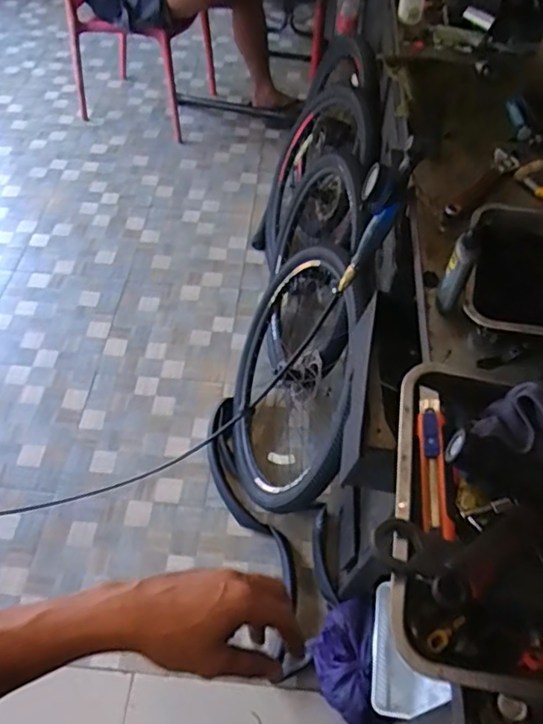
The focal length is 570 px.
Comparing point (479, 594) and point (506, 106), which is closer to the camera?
point (479, 594)

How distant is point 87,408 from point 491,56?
4.357 feet

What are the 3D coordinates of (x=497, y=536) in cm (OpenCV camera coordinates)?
(18.9, 14.6, 48.0)

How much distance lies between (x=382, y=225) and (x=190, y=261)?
119.1 centimetres

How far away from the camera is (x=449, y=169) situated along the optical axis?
3.273 feet

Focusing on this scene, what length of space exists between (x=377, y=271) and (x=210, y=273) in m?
0.931

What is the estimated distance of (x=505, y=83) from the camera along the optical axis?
44.82 inches

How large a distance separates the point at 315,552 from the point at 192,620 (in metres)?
1.083

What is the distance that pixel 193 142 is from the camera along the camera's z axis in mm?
2503

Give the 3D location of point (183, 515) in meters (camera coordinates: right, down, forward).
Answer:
(-0.234, 0.407, 1.515)

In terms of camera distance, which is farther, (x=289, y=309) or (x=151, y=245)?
(x=151, y=245)

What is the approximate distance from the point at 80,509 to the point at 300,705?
693mm

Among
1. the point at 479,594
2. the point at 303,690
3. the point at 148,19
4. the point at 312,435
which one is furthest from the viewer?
the point at 148,19

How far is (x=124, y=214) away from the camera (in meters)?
2.207

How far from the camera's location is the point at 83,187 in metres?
2.259

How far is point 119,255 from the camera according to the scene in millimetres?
2060

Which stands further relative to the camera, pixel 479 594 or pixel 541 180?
pixel 541 180

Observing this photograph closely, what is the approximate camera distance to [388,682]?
114.8cm

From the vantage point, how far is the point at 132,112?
8.504ft

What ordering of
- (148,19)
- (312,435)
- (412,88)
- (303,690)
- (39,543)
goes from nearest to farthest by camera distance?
(412,88) → (303,690) → (39,543) → (312,435) → (148,19)

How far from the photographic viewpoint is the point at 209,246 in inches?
82.44

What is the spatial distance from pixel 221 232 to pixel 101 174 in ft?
1.983

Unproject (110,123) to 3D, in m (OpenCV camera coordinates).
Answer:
(-0.709, -1.052, 2.530)
